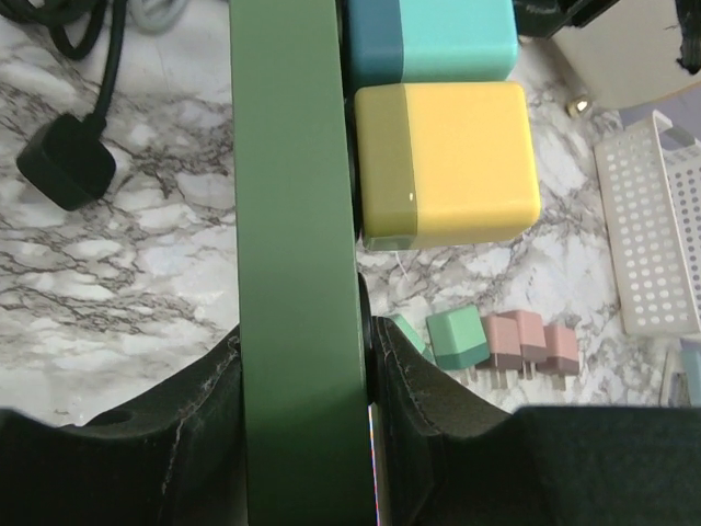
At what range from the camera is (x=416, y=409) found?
0.08m

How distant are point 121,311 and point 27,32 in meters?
0.15

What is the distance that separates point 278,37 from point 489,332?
1.114ft

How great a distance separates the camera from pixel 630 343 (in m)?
0.62

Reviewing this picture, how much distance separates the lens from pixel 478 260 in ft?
1.47

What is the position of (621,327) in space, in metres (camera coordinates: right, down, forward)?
(0.351, 0.083, 0.613)

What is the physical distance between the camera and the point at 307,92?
0.11 meters

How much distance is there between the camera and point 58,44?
0.816 ft

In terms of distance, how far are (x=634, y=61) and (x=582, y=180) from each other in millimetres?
149

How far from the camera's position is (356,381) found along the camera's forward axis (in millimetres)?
100

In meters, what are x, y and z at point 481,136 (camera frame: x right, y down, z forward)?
(0.034, -0.033, 0.125)

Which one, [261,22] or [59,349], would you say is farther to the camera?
[59,349]

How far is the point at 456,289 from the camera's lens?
41.9 cm

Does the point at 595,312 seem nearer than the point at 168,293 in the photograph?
No

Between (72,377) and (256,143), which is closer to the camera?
(256,143)

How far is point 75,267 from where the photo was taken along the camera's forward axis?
235mm

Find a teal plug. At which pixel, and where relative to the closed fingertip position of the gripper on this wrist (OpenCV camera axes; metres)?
(433, 38), offset (0.031, -0.079, -0.025)

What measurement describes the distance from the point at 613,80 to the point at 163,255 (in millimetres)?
561
